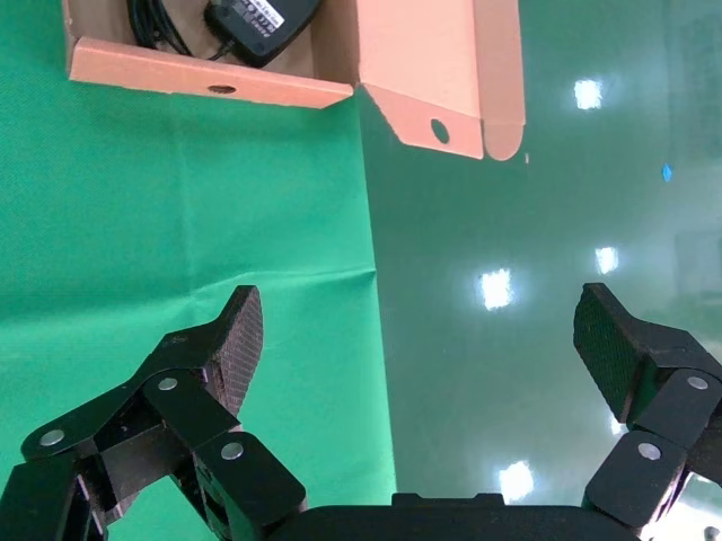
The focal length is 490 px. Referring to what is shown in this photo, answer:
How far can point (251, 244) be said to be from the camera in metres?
0.374

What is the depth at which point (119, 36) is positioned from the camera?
329mm

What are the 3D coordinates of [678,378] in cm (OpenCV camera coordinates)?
(6.5, 2.2, 9.6)

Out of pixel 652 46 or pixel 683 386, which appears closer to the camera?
pixel 683 386

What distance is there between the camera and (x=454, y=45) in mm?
478

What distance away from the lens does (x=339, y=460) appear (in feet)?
1.348

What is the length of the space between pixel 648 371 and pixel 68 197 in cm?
32.8

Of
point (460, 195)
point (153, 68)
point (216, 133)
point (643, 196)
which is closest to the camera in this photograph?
point (153, 68)

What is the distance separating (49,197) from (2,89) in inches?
2.55

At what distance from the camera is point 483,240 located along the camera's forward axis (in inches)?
19.66

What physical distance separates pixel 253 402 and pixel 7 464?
0.486ft

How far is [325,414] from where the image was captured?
40.5cm

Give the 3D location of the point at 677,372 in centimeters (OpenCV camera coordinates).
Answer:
(6.6, 2.1, 9.8)

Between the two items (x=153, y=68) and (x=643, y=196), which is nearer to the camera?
(x=153, y=68)

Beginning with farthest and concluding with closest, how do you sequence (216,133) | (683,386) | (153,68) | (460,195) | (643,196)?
(643,196)
(460,195)
(216,133)
(153,68)
(683,386)

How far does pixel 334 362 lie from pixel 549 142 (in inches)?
14.16

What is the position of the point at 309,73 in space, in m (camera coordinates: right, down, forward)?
(-0.040, -0.155, 0.391)

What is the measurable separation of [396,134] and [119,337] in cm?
27.6

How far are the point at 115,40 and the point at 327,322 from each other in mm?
247

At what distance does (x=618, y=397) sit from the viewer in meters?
0.120

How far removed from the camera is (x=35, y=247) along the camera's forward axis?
1.000 feet

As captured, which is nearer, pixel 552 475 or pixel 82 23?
pixel 82 23

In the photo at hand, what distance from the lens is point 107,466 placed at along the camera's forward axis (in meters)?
0.093
